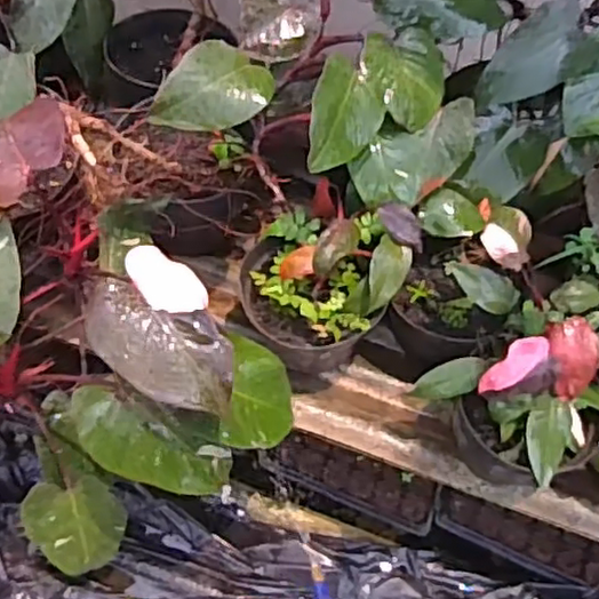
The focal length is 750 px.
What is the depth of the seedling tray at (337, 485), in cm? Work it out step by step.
Endpoints: (259, 454), (432, 521)
Real span ≈ 29.1 cm
Apparent span = √((432 − 259)² + (521 − 454)²) = 186 px
Depth = focal length × real span ÷ apparent span = 750 × 29.1 ÷ 186 = 117.3 cm
